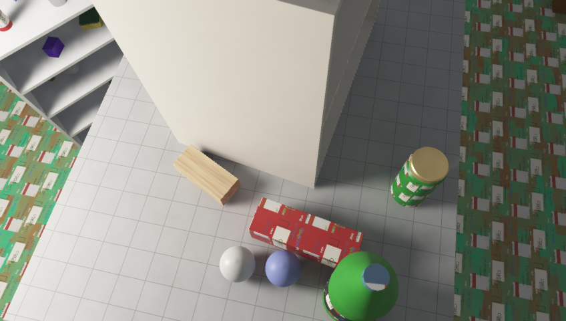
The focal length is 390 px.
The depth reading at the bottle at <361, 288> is 47.6 cm.
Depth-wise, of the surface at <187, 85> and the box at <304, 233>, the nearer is the surface at <187, 85>.
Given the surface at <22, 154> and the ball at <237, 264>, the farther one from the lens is the surface at <22, 154>.
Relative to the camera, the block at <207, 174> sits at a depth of 80.6 cm.
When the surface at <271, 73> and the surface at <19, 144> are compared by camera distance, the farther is the surface at <19, 144>.
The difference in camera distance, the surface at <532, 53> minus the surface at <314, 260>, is 127.2 cm.
